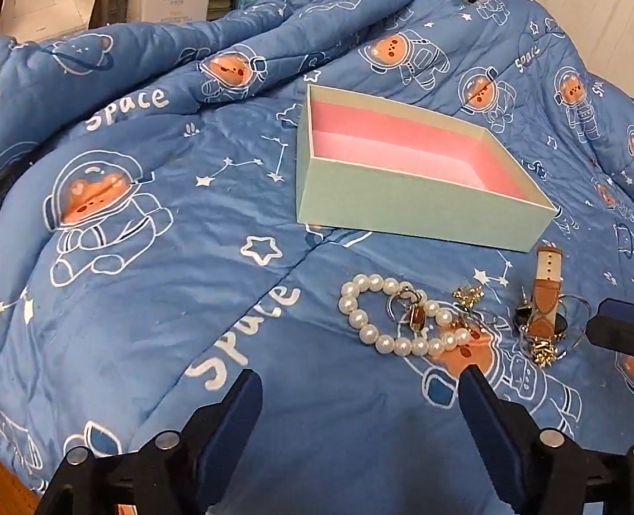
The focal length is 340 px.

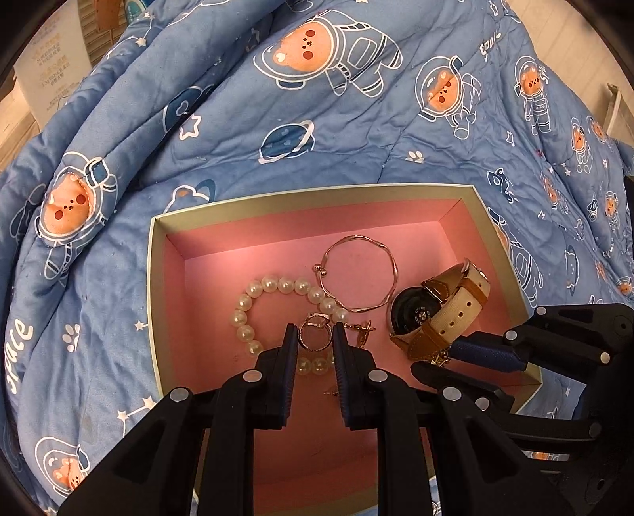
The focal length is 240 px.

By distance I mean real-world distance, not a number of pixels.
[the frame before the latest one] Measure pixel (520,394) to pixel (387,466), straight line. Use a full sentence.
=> Measured point to point, pixel (520,394) and pixel (387,466) are 9.0 centimetres apart.
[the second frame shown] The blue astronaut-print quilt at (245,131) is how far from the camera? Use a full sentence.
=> The blue astronaut-print quilt at (245,131) lies at roughly 15.8 centimetres from the camera.
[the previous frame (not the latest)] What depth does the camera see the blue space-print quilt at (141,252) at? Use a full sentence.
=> The blue space-print quilt at (141,252) is at a depth of 16.6 centimetres.
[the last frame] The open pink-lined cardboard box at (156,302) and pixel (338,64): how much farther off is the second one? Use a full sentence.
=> Along the optical axis, pixel (338,64) lies beyond the open pink-lined cardboard box at (156,302) by 4.5 centimetres.
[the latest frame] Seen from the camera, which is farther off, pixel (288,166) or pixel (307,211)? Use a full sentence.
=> As for pixel (288,166) and pixel (307,211), the farther away is pixel (288,166).
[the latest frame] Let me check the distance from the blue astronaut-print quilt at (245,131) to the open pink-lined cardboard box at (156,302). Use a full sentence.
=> The distance from the blue astronaut-print quilt at (245,131) to the open pink-lined cardboard box at (156,302) is 13.9 centimetres.
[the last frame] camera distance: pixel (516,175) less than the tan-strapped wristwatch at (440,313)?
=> No
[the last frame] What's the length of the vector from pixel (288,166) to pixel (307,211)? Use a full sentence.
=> The segment joining pixel (288,166) and pixel (307,211) has a length of 6.8 centimetres.
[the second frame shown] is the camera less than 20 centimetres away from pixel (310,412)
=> Yes
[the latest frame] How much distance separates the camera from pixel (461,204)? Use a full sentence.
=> Seen from the camera, pixel (461,204) lies at a depth of 15.3 centimetres.
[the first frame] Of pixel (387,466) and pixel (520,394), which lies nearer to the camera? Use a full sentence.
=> Of pixel (387,466) and pixel (520,394), the shallower in depth is pixel (387,466).
